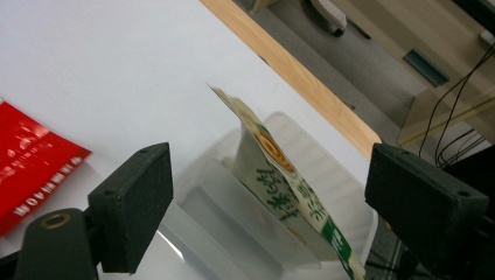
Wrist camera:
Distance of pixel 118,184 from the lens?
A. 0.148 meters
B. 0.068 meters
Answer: B
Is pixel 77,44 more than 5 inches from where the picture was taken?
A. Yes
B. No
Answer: A
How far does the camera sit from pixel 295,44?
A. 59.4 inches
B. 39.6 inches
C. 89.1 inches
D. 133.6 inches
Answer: A
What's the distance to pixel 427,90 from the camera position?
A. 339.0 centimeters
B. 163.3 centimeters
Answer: B
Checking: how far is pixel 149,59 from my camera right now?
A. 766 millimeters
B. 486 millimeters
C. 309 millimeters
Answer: C
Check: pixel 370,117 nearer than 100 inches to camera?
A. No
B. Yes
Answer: B
